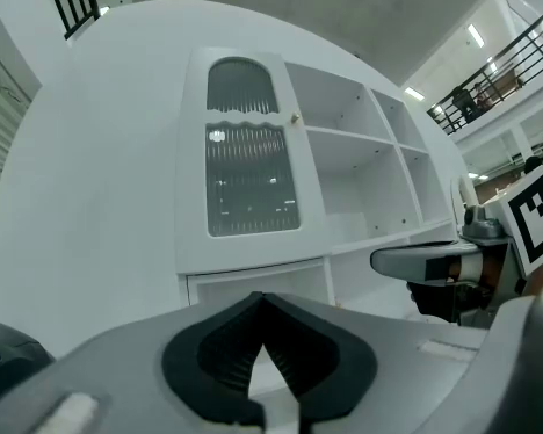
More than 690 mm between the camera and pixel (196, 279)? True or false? False.
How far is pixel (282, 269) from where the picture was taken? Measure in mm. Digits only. 325
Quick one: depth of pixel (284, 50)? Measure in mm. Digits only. 869
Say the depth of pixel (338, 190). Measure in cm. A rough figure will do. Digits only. 70
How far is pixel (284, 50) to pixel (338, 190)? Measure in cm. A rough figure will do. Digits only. 100
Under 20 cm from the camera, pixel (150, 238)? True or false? False.
